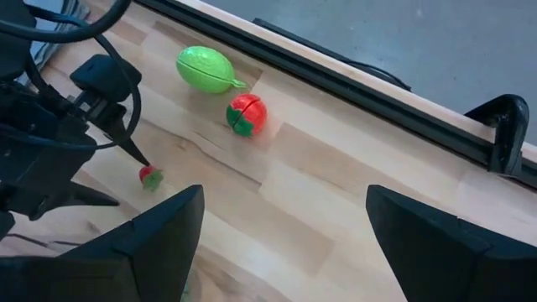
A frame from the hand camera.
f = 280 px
The small red toy strawberry at <149, 174> vs the green lime-like fruit at <204, 66>: which one is larger in actual size? The green lime-like fruit.
Is the small red toy strawberry at <149, 174> to the right of the red fruit at <247, 108> or to the left of it, in the image? Left.
Compared with 3 cm, is the red fruit at <247, 108> narrower? Write 1 for yes and 0 for no. 0
In the image, to move the green lime-like fruit at <204, 66> to the small red toy strawberry at <149, 174>, is the direction down or up? Down.
